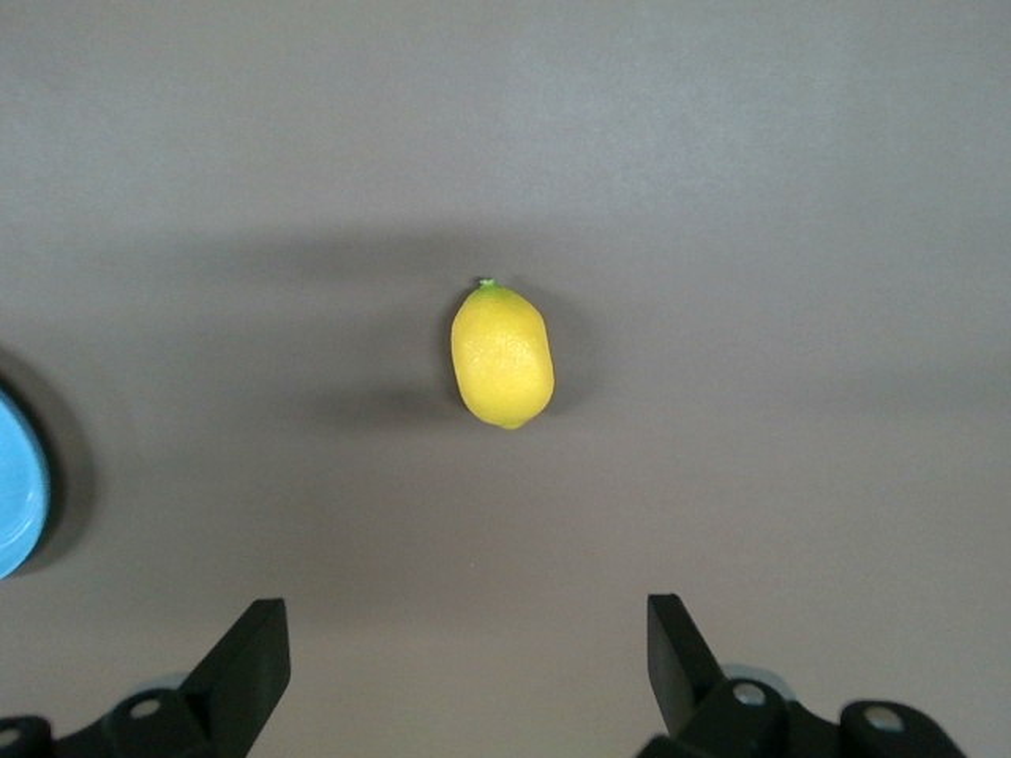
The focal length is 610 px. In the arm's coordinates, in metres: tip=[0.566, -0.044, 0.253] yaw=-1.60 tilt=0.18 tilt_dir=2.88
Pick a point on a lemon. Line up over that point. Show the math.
Lemon: at (503, 367)
Where the gripper would land: (502, 382)
Gap right in the image ≈ 0.001 m
Gap up in the image ≈ 0.009 m
Image right, in the arm's axes = (cos(yaw), sin(yaw)) = (cos(-1.60), sin(-1.60)) = (-0.029, -1.000)
Image up, in the arm's axes = (-sin(yaw), cos(yaw)) = (1.000, -0.029)
Move = gap right × image right + gap up × image up = 0.001 × (-0.029, -1.000) + 0.009 × (1.000, -0.029) = (0.009, -0.001) m
Goal = tip + move = (0.566, -0.044) + (0.009, -0.001) = (0.575, -0.045) m
Length of the move = √(0.009² + (-0.001)²) = 0.009 m
Lined up to begin with (within 0.02 m)? 0.009 < 0.02, so yes
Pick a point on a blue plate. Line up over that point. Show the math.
Blue plate: at (22, 457)
Where the gripper would land: (502, 382)
Gap right in the image ≈ -0.339 m
Gap up in the image ≈ -0.065 m
Image right, in the arm's axes = (cos(yaw), sin(yaw)) = (cos(-1.60), sin(-1.60)) = (-0.029, -1.000)
Image up, in the arm's axes = (-sin(yaw), cos(yaw)) = (1.000, -0.029)
Move = gap right × image right + gap up × image up = -0.339 × (-0.029, -1.000) + (-0.065) × (1.000, -0.029) = (-0.055, 0.341) m
Goal = tip + move = (0.566, -0.044) + (-0.055, 0.341) = (0.511, 0.297) m
Length of the move = √((-0.055)² + 0.341²) = 0.345 m
Lined up to begin with (within 0.02 m)? 0.345 ≥ 0.02, so no
